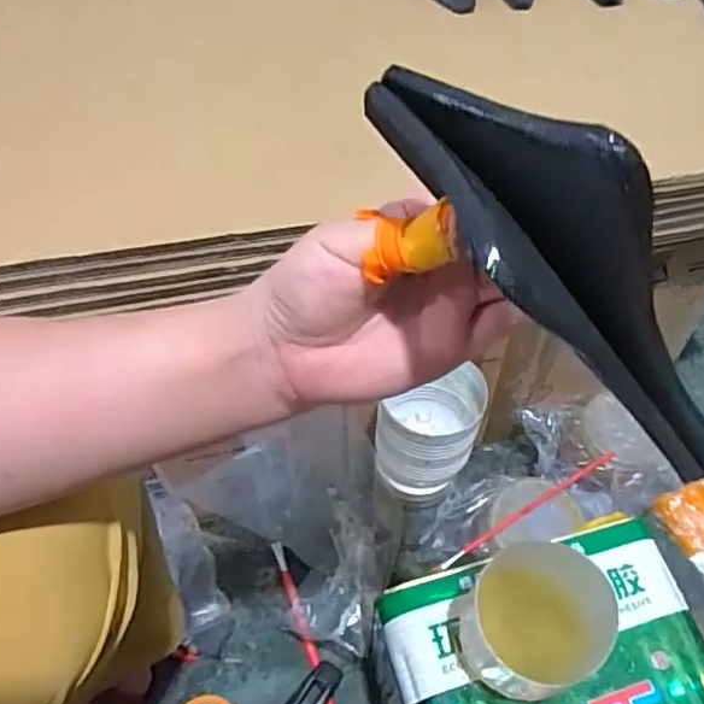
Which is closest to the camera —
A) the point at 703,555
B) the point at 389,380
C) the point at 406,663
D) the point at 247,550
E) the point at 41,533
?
the point at 703,555

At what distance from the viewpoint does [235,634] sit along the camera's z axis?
0.69 m

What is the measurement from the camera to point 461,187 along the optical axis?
217mm

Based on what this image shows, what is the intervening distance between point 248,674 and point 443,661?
0.30 meters

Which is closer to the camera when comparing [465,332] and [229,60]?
[465,332]

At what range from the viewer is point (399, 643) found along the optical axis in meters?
0.46

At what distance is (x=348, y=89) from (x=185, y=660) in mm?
582

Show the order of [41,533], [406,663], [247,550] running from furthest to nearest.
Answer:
1. [247,550]
2. [406,663]
3. [41,533]

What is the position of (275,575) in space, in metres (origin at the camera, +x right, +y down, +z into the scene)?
(-0.082, 0.245, 0.726)

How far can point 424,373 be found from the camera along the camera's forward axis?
0.969 feet

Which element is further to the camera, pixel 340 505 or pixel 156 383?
pixel 340 505

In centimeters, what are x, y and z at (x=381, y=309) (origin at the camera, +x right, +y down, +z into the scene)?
(1.3, -1.7, 29.0)

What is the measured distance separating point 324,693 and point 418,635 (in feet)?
0.76

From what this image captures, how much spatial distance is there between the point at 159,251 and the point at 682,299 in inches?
19.80

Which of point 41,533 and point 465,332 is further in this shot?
point 41,533

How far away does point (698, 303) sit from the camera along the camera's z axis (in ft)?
2.23

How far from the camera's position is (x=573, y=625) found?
460 millimetres

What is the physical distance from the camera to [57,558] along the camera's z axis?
34.5 cm

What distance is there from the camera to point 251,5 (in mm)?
661

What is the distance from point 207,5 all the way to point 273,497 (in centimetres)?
47.6

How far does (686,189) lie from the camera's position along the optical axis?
521mm

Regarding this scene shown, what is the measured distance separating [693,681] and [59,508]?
16.76 inches

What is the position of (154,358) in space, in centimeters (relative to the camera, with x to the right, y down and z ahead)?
(-8.0, 0.4, 29.3)
